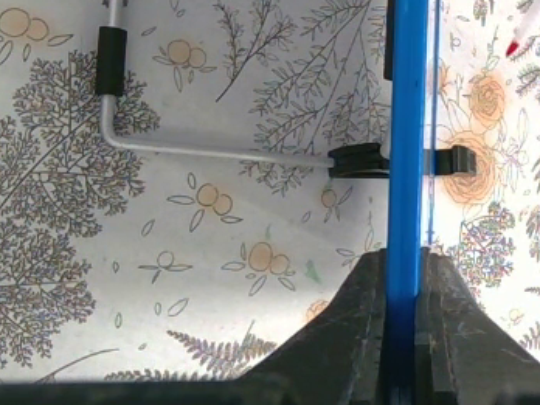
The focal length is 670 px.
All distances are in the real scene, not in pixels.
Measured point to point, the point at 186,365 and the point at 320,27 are 16.3 centimeters apart.
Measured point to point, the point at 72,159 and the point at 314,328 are 19.9 centimeters apart.
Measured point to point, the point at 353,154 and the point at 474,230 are 9.2 centimeters apart.
